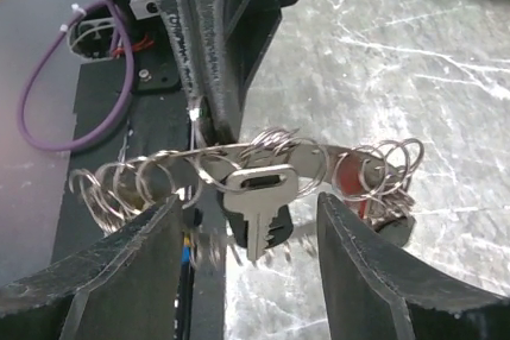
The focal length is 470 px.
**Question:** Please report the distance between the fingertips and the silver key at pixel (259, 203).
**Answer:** About 0.6 centimetres from the silver key at pixel (259, 203).

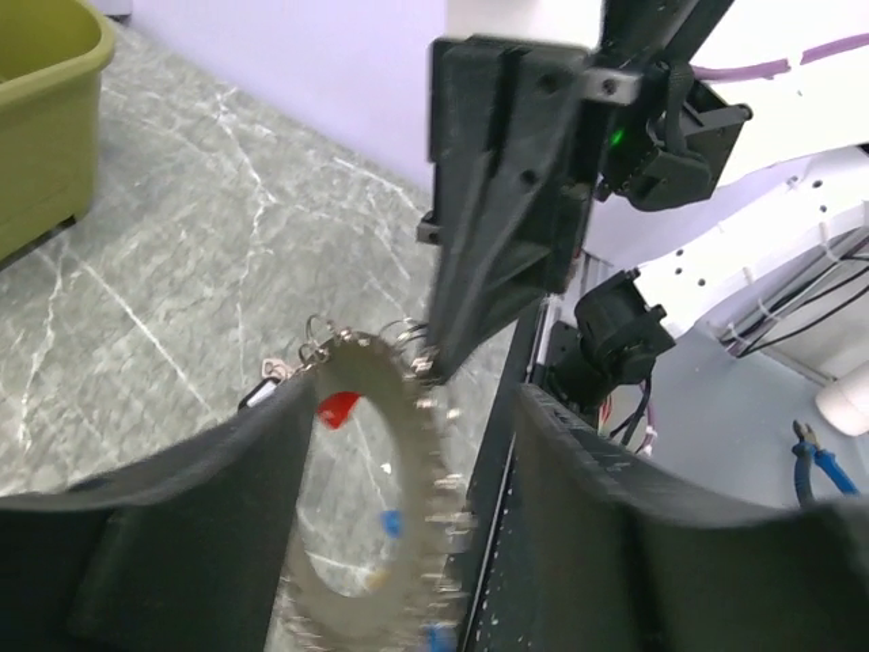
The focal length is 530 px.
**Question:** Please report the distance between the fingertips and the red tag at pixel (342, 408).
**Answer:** About 7.9 centimetres from the red tag at pixel (342, 408).

